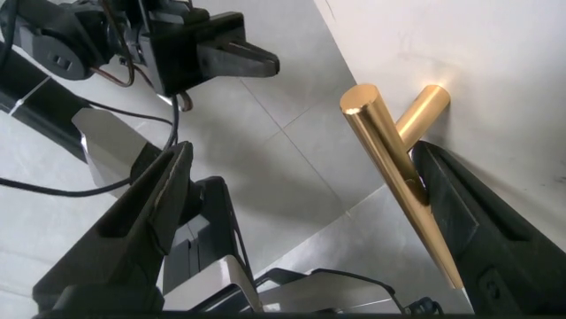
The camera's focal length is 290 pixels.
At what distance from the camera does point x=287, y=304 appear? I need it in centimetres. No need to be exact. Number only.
68
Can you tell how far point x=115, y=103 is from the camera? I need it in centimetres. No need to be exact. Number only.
60
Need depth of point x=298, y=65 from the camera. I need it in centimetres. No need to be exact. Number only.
60
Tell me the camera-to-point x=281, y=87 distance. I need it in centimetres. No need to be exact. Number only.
63
